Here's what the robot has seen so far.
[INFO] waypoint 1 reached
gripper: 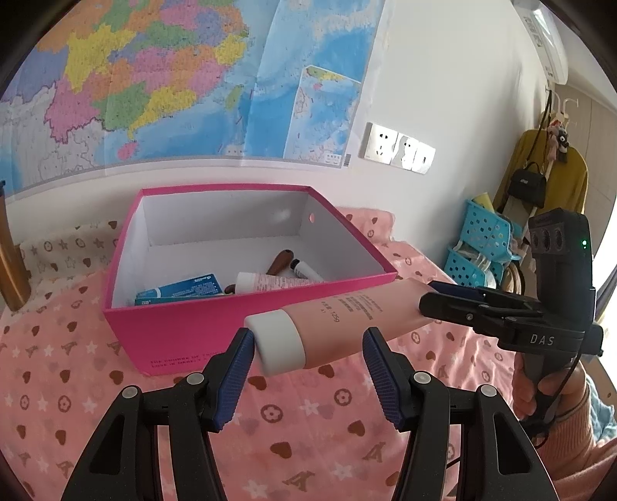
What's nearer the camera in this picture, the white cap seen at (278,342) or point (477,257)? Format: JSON {"estimate": "white cap seen at (278,342)"}
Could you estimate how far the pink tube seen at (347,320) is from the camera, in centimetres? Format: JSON {"estimate_cm": 14}
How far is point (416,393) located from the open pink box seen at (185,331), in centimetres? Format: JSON {"estimate_cm": 18}
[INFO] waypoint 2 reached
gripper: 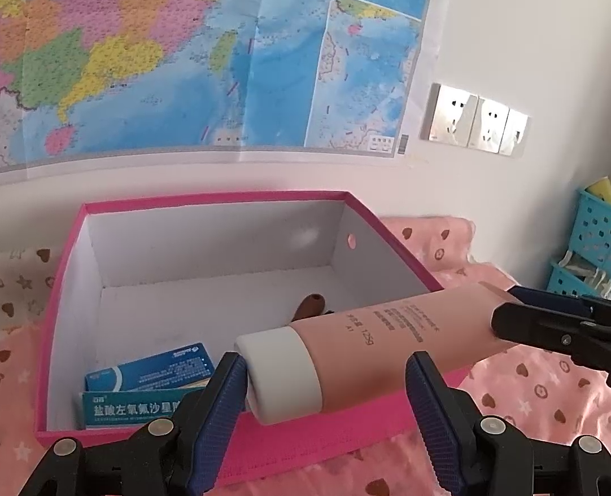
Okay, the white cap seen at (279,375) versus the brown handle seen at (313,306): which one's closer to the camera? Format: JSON {"estimate": "white cap"}
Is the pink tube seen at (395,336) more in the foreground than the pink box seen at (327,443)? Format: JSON {"estimate": true}
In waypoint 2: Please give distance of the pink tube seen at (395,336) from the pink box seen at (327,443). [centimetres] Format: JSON {"estimate_cm": 12}
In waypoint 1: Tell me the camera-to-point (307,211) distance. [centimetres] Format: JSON {"estimate_cm": 42}
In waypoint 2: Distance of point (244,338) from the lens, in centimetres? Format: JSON {"estimate_cm": 13}
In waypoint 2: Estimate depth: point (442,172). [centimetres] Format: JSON {"estimate_cm": 49}
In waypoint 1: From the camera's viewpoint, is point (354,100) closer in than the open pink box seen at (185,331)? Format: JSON {"estimate": false}
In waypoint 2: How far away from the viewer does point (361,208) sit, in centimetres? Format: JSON {"estimate_cm": 37}
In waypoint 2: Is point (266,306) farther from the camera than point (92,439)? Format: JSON {"estimate": true}
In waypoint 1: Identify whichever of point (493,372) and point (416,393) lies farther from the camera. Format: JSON {"estimate": "point (493,372)"}
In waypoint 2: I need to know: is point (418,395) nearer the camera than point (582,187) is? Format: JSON {"estimate": true}
